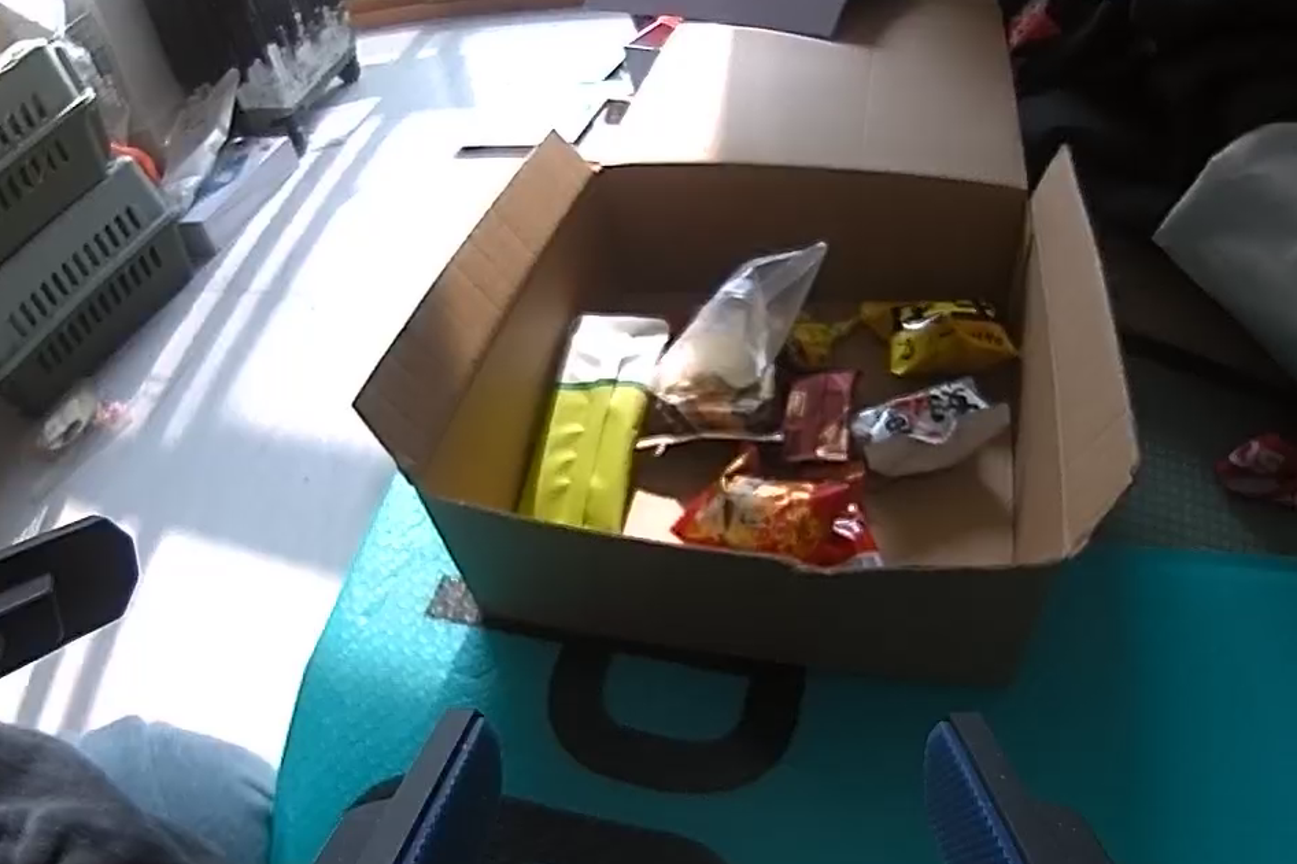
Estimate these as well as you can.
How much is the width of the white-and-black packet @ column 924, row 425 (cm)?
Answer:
3.8 cm
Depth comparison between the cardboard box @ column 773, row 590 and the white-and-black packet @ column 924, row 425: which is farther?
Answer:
The white-and-black packet
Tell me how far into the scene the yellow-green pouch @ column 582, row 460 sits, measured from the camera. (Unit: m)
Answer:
0.387 m
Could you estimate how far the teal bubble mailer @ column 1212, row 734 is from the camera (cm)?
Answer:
29.0 cm
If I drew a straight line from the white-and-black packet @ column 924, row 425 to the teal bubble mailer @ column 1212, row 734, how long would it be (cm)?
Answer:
18.5 cm
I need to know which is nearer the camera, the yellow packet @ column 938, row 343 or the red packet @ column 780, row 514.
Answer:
The red packet
